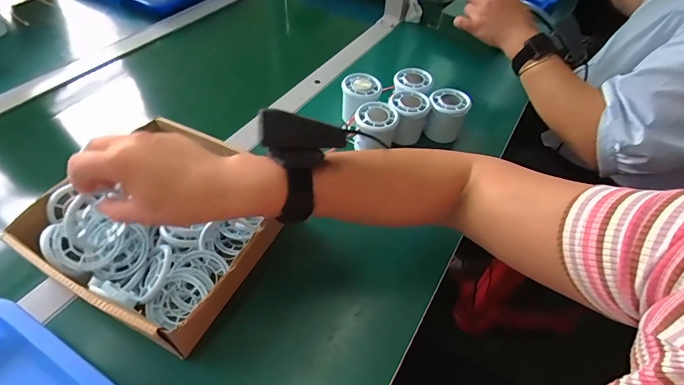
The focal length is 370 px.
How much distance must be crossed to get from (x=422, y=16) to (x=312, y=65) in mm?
412

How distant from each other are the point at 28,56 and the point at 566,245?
0.883 meters

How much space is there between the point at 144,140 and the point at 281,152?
10.6 cm

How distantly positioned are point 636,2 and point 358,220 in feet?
3.559

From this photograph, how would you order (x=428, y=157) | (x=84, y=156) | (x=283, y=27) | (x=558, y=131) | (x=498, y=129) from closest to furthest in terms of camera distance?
1. (x=84, y=156)
2. (x=428, y=157)
3. (x=558, y=131)
4. (x=498, y=129)
5. (x=283, y=27)

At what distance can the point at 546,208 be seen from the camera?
0.289 m

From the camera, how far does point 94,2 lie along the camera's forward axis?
80.4cm

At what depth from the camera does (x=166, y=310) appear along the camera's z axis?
13.81 inches

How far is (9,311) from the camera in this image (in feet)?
1.052

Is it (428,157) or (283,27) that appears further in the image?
(283,27)

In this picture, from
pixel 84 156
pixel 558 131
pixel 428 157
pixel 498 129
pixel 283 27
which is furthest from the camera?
pixel 283 27

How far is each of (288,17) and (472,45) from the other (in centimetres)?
52.8

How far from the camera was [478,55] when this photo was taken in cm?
72.2

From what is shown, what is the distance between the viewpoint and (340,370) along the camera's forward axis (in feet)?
1.110

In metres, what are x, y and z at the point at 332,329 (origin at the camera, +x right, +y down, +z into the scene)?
(-0.009, 0.134, 0.363)

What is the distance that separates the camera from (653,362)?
0.212 m

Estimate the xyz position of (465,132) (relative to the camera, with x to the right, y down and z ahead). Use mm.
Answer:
(254, -124, 765)

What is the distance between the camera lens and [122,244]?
36.5cm

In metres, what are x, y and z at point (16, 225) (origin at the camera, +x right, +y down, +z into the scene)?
(-0.305, 0.030, 0.348)

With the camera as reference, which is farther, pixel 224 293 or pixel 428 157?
pixel 428 157

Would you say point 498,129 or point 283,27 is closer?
point 498,129

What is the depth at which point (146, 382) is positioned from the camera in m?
0.336

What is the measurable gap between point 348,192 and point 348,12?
2.390 ft
